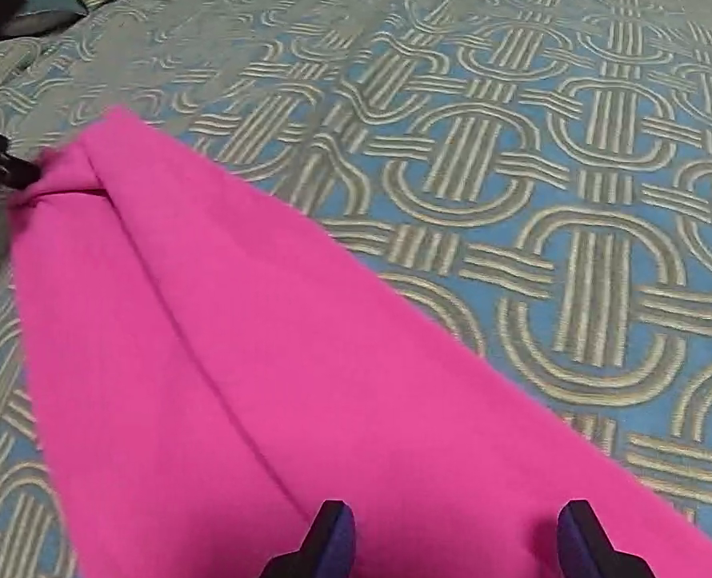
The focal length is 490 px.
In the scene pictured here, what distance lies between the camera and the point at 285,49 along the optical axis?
31.2 cm

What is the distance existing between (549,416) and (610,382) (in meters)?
0.025

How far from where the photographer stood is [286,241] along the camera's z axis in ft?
0.623

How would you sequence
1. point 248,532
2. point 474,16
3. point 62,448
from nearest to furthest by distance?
point 248,532 < point 62,448 < point 474,16

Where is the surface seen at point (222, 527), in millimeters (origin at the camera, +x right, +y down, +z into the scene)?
(-42, 67, 130)

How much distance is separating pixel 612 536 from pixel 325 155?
0.630ft

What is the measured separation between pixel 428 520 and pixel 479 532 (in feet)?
0.046

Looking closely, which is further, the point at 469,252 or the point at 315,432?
the point at 469,252

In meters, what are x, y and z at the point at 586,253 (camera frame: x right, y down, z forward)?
(0.083, -0.015, 0.168)

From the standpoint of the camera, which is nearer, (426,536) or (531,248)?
(426,536)

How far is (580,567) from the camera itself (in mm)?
81

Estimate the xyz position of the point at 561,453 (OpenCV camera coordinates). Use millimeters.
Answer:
(57, 45, 124)

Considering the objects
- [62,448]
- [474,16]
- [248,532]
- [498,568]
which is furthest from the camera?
[474,16]

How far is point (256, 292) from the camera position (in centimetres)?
17.8

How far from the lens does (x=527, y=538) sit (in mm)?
111

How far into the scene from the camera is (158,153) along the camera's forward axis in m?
0.255

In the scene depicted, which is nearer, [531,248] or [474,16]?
[531,248]

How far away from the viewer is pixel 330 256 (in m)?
0.181

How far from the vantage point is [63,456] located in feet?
0.514

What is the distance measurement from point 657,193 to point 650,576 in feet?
0.546

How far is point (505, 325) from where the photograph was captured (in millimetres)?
156

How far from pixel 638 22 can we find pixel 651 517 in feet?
1.180

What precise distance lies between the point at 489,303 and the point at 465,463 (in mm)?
57
